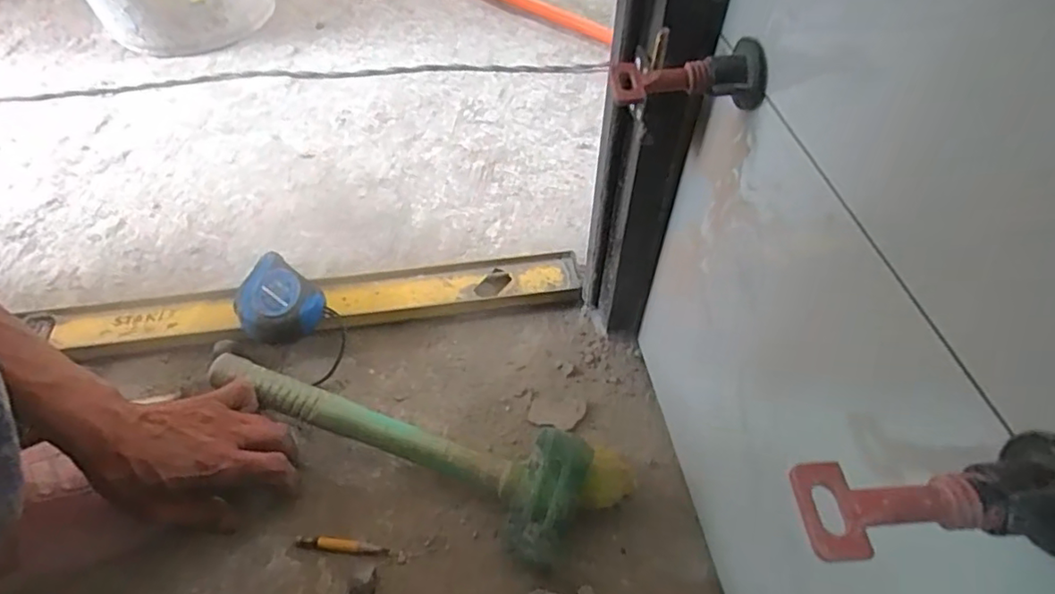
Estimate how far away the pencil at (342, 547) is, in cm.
44.4
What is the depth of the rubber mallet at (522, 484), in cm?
46.4
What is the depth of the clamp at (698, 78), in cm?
29.1
